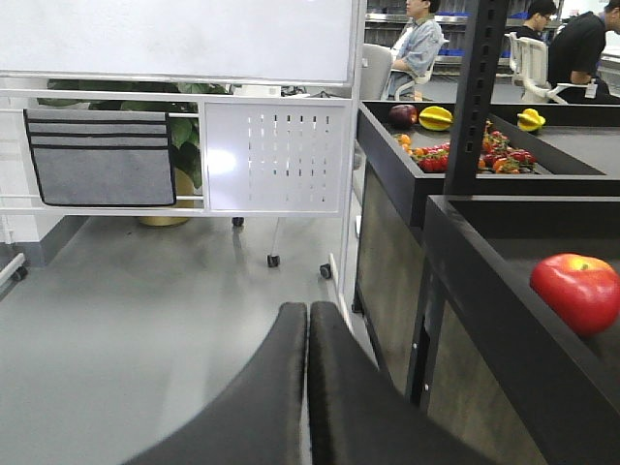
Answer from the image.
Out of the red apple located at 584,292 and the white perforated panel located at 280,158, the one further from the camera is the white perforated panel.
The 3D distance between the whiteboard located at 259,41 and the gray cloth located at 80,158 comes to 25.1 inches.
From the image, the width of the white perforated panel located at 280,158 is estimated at 16.8 inches.
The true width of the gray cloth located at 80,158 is 15.8 inches.
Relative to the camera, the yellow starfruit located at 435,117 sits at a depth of 58.3 inches.
